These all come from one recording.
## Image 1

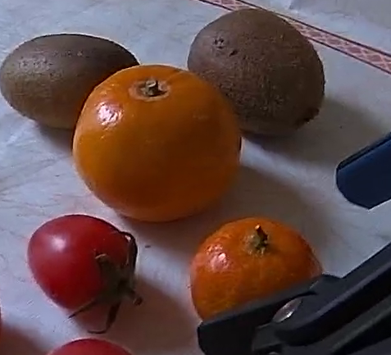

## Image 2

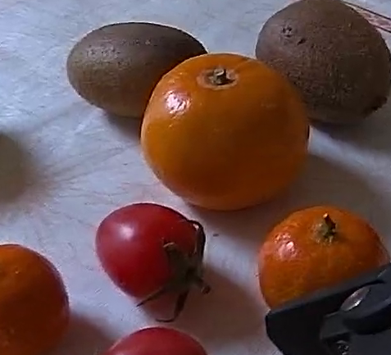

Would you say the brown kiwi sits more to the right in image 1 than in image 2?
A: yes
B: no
B: no
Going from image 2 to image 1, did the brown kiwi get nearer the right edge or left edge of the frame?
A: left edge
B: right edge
A: left edge
